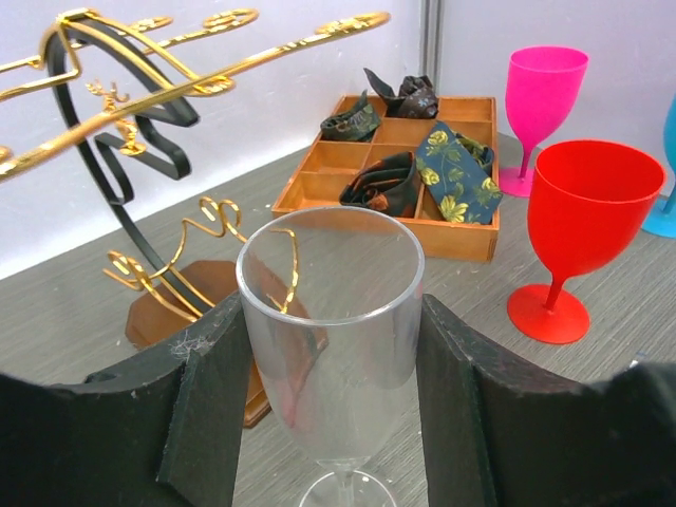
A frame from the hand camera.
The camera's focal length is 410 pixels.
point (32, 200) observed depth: 52.9 centimeters
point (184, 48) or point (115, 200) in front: point (115, 200)
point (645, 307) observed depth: 39.7 centimeters
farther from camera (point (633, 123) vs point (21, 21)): point (633, 123)
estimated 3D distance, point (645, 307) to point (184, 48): 62.0 centimeters
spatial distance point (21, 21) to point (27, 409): 57.1 centimeters
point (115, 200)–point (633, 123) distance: 66.8 centimeters
